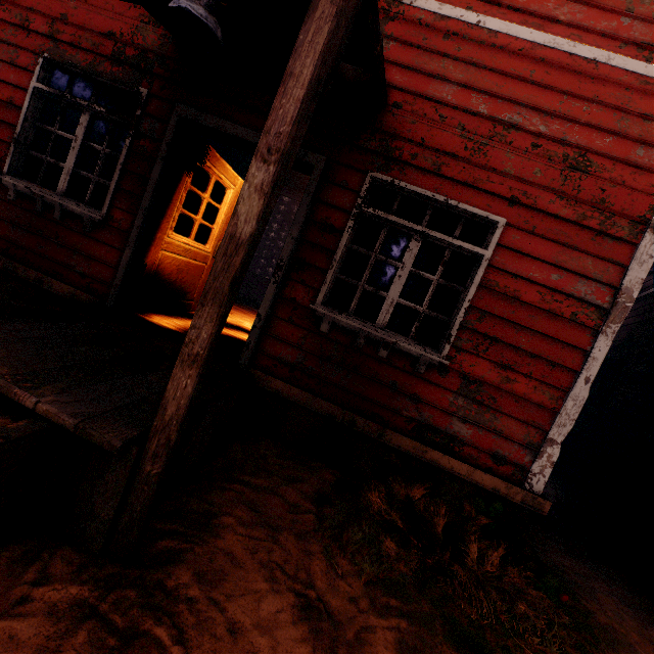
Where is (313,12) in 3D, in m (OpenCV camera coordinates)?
(-0.06, -1.45, 1.51)

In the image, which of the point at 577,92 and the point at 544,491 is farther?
the point at 544,491

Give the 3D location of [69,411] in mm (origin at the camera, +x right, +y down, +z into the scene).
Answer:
(-1314, 431, 1672)

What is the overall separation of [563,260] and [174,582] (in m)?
3.90

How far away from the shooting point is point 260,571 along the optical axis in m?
1.98

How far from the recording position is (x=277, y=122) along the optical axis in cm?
155

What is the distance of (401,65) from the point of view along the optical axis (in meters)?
3.24

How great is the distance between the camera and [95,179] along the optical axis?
3771mm

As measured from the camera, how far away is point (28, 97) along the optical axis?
3742 millimetres

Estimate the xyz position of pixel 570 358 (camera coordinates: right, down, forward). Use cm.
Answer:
(233, 30, 313)

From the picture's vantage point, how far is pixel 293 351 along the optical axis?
11.5 ft

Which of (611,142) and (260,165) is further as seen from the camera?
(611,142)

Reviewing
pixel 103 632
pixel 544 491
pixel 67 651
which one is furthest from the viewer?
pixel 544 491

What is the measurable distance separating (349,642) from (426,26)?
495 cm

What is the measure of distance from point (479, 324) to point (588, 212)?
1.43 m

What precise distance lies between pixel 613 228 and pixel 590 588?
354 centimetres

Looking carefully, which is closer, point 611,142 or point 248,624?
point 248,624

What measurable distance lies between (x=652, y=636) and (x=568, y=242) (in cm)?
362

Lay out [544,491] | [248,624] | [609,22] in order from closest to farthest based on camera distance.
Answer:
[248,624]
[609,22]
[544,491]

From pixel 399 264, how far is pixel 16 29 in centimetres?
518

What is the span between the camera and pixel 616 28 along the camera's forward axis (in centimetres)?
298

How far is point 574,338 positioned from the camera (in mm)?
3119

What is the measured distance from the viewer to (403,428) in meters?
3.36
